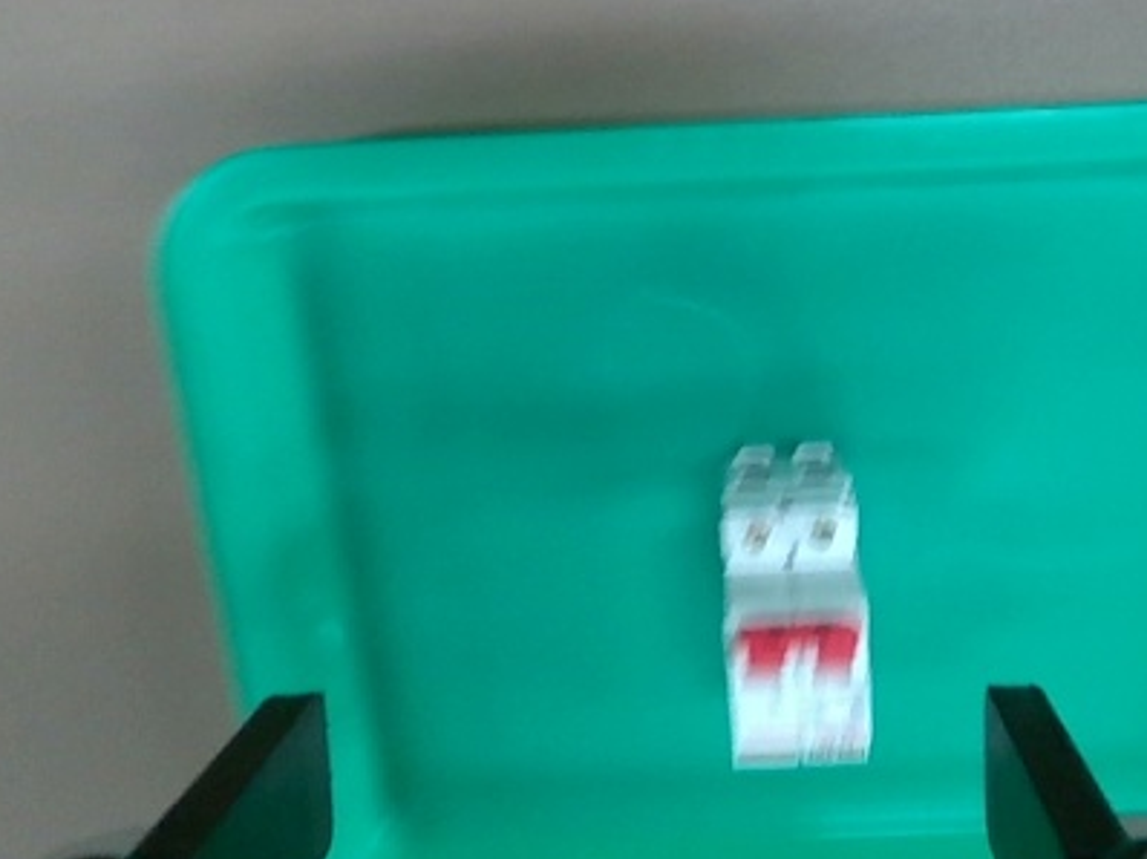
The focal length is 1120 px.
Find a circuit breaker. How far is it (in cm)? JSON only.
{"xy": [796, 603], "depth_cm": 28.3}
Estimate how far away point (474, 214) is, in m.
0.318
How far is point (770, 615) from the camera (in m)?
0.281
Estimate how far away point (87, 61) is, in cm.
30.7
